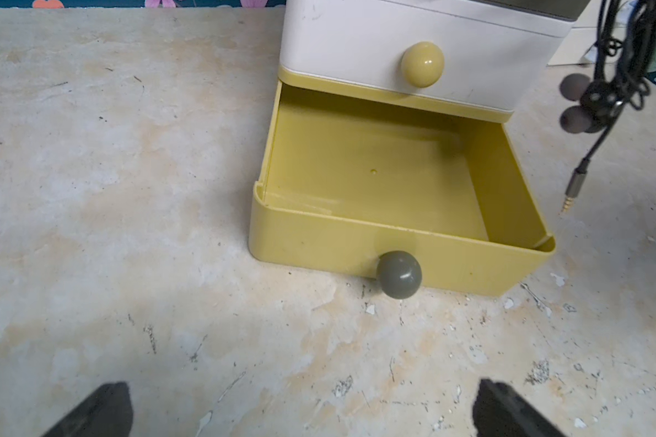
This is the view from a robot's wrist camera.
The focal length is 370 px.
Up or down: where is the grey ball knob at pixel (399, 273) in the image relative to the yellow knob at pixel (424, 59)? down
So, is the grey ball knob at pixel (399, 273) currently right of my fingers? Yes.
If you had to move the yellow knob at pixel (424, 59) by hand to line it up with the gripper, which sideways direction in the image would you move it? left
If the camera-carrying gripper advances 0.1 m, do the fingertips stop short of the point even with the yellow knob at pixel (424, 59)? Yes.
